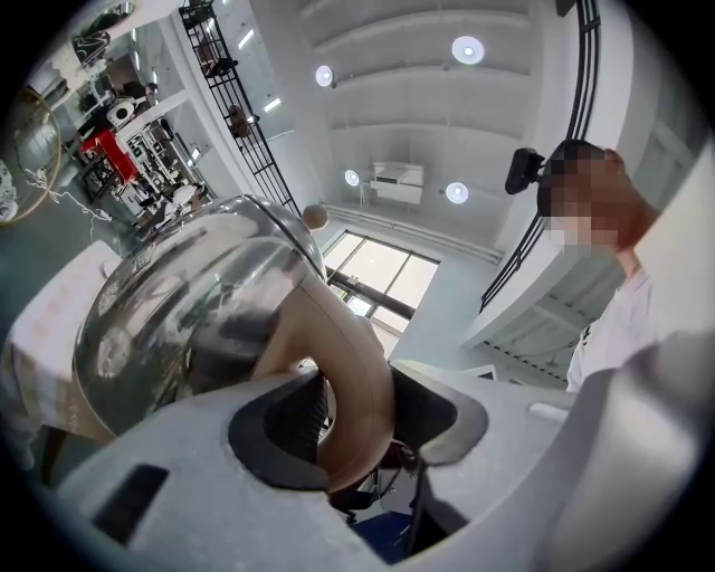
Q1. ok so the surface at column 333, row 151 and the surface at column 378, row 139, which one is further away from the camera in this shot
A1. The surface at column 333, row 151.

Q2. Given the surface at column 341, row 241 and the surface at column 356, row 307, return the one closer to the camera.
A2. The surface at column 356, row 307.

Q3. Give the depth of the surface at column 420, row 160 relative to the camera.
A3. 11.5 feet.

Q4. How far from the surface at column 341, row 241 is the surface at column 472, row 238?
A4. 12.5 feet.

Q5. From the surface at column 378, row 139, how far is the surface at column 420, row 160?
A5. 4.2 feet.

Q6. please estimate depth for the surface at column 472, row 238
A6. 12.5 feet.

